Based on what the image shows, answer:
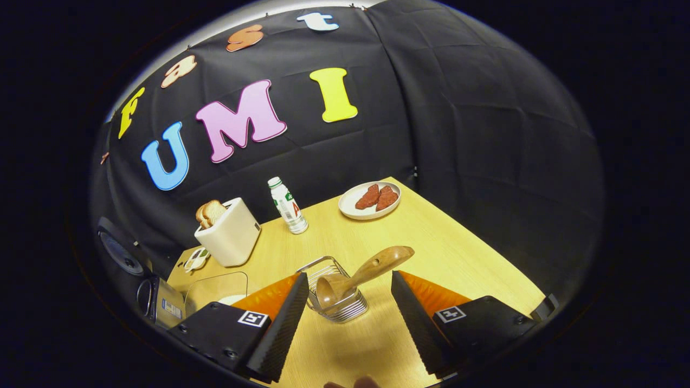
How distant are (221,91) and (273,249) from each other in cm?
77.5

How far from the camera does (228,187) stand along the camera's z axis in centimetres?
64.2

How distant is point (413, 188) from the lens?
0.968 meters

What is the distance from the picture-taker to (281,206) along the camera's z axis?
48.3 cm

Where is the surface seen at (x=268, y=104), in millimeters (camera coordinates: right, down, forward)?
(-322, -425, 586)

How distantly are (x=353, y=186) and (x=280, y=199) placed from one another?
42.6 cm

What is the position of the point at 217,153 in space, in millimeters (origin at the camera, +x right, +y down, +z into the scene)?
(-545, -199, 578)

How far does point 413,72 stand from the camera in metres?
0.620

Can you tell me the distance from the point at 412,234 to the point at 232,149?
2.443ft

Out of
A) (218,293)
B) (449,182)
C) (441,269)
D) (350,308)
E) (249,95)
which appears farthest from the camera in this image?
(449,182)

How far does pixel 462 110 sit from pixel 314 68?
2.280 feet

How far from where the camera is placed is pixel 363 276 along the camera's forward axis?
166 millimetres

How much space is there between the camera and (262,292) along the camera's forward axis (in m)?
0.097

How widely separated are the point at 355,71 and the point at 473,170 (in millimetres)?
768

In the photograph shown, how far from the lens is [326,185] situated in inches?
31.04

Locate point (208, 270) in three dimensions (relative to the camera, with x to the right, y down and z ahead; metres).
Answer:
(-0.493, 0.307, 0.420)

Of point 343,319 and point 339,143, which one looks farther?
point 339,143

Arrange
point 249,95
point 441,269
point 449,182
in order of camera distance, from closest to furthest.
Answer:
point 441,269 < point 249,95 < point 449,182

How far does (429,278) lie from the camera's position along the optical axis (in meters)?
0.252

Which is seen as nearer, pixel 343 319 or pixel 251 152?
pixel 343 319

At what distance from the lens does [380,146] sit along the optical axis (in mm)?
810

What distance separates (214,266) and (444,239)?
0.719 meters

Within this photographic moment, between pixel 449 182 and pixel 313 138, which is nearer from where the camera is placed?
pixel 313 138
